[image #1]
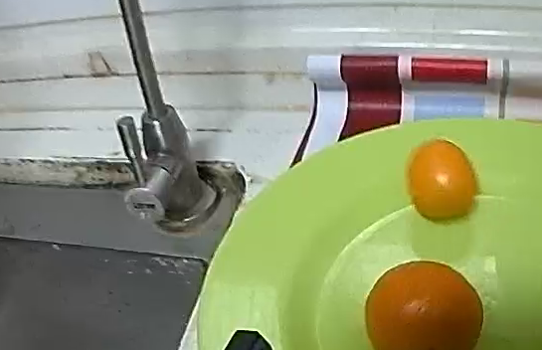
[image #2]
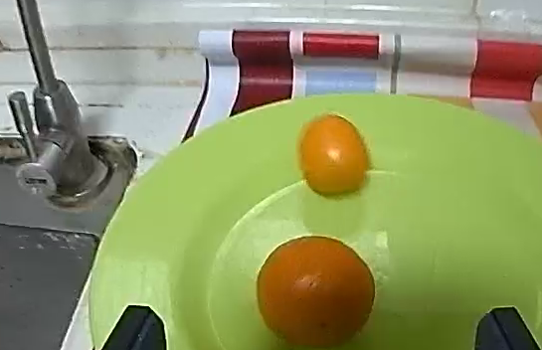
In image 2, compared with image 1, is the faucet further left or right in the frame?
Left

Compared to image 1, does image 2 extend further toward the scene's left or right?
Right

